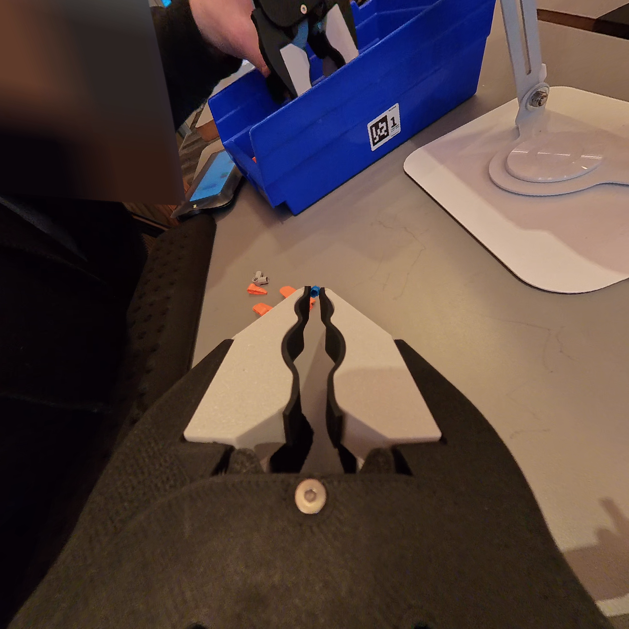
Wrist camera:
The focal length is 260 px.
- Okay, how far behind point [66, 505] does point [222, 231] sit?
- 17.4 centimeters
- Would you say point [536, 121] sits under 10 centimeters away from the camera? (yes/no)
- no
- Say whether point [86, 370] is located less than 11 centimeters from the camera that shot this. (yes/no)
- no
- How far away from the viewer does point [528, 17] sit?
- 19.8 centimeters
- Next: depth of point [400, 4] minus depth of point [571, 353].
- 19.3 centimeters
